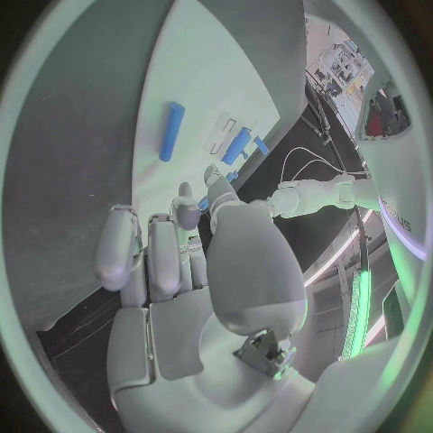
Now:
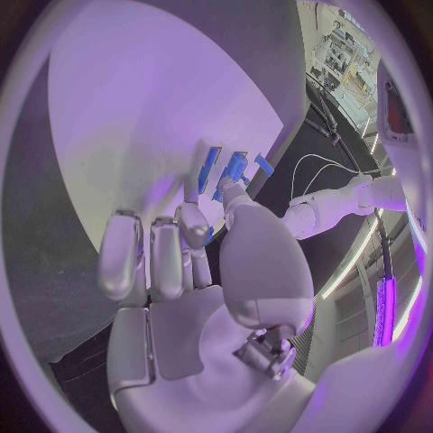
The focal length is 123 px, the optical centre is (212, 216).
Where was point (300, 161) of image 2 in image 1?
[292, 152]
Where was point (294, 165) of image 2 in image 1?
[286, 154]
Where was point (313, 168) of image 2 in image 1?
[302, 160]
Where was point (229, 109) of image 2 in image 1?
[244, 96]
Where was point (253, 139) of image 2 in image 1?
[255, 121]
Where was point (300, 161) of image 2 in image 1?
[292, 151]
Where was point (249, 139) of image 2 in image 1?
[252, 121]
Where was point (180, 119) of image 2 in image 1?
[218, 95]
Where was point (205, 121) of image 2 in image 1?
[229, 100]
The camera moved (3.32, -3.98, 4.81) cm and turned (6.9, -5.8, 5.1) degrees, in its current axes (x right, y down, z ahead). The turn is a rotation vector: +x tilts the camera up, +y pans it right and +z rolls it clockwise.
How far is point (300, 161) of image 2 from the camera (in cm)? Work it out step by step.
In image 1: (292, 151)
Lens distortion: too large to triangulate
Depth by eye ≈ 54.4 cm
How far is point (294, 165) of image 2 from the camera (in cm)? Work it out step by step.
In image 1: (286, 154)
Lens distortion: too large to triangulate
Depth by eye ≈ 57.0 cm
